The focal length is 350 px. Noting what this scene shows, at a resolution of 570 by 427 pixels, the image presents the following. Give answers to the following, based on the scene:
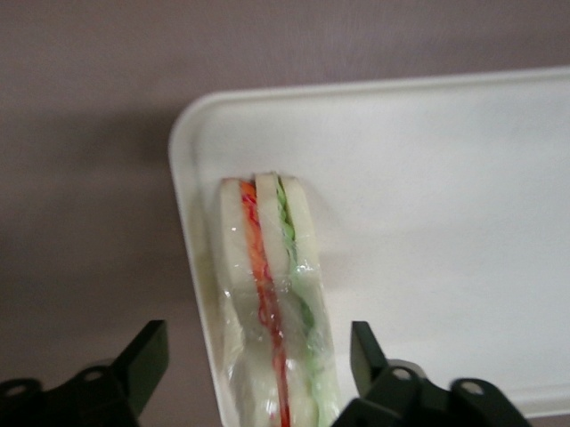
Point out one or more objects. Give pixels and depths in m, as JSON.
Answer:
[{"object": "cream tray", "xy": [427, 221], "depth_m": 0.227}, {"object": "sandwich", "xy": [267, 294], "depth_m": 0.173}]

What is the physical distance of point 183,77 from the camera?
7.48 inches

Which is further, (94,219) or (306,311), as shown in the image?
(94,219)

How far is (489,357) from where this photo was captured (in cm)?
26.9

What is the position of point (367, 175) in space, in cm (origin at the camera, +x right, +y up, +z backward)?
(5.0, 2.6, -21.4)

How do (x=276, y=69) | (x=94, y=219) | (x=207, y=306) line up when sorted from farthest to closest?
(x=207, y=306) → (x=94, y=219) → (x=276, y=69)

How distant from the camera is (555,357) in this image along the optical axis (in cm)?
27.5

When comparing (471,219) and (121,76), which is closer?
(121,76)

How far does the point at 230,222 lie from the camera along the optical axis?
191 millimetres

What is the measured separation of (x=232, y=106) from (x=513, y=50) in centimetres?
16.2

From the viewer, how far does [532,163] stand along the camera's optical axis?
21.8 centimetres

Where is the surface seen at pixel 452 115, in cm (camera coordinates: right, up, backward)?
(9.9, 6.1, -20.5)

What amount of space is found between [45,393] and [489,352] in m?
0.29

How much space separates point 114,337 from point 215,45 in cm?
20.6

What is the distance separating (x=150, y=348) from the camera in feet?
0.43

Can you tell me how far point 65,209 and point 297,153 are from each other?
14.6 cm

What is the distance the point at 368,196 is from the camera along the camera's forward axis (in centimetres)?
21.9

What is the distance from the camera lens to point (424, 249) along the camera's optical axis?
23.4 centimetres
